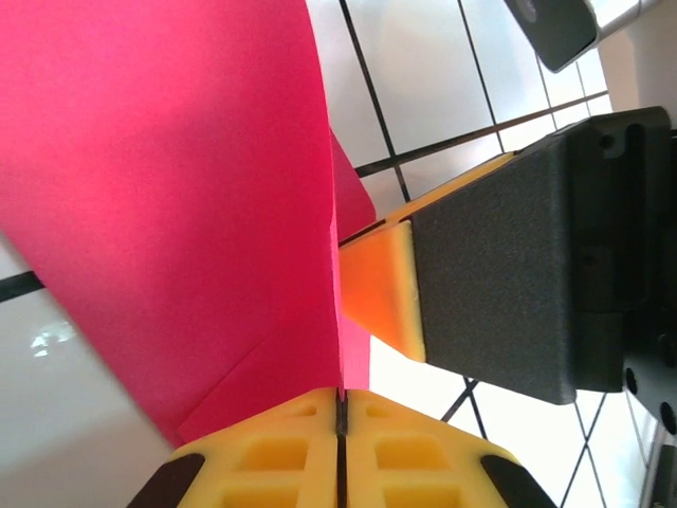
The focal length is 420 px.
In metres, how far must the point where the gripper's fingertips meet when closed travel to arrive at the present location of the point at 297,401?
0.016

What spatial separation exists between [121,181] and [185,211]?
1.3cm

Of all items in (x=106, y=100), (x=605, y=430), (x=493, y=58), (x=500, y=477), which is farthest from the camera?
(x=605, y=430)

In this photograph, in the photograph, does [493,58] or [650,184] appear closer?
[650,184]

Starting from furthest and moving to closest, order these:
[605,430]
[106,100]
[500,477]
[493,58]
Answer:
1. [605,430]
2. [493,58]
3. [106,100]
4. [500,477]

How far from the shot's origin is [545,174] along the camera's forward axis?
8.4 centimetres

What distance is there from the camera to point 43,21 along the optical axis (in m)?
0.085

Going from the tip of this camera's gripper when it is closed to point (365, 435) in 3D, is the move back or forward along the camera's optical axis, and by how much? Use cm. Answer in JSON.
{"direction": "back", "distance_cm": 2.5}

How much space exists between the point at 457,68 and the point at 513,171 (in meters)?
0.147

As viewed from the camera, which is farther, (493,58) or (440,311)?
(493,58)

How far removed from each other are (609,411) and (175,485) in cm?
33.6

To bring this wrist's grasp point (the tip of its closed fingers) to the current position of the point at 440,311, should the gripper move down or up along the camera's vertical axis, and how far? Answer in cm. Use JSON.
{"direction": "up", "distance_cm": 2.1}

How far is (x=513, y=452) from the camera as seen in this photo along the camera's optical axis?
0.195 meters

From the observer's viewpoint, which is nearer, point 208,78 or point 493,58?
point 208,78

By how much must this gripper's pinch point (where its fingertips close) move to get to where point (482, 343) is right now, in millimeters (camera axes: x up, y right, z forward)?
(14, 32, 1)

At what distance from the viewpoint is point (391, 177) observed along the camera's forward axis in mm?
160

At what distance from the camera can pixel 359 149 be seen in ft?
0.488

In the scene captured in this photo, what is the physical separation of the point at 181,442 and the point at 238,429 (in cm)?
3.2

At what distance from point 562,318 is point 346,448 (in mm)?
55

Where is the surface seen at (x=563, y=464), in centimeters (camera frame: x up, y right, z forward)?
(-11.5, 12.6, 23.0)

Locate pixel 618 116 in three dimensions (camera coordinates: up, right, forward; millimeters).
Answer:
(28, 57, 84)

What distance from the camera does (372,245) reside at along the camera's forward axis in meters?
0.103

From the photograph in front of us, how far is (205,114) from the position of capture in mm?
88

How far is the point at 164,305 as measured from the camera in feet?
0.309

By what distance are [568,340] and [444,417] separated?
84mm

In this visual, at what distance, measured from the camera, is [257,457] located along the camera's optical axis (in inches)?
2.78

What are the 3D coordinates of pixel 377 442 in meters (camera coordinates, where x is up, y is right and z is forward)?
(-0.030, 0.007, 0.068)
